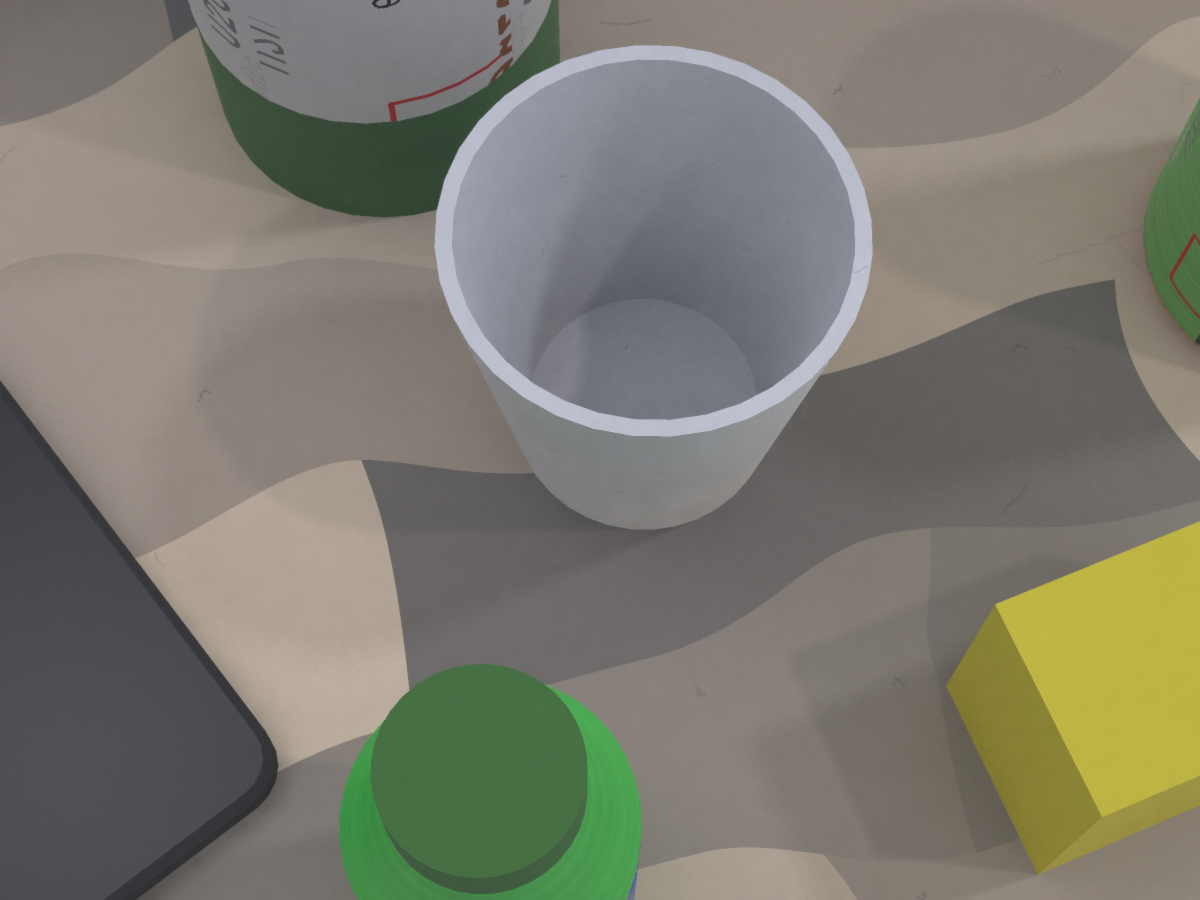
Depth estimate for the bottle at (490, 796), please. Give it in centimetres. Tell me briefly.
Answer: Somewhere near 28.9 cm.
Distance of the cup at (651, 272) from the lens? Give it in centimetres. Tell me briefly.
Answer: 43.5 cm, roughly.
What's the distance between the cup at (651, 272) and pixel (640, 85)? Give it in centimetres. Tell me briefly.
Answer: Roughly 5.9 cm.
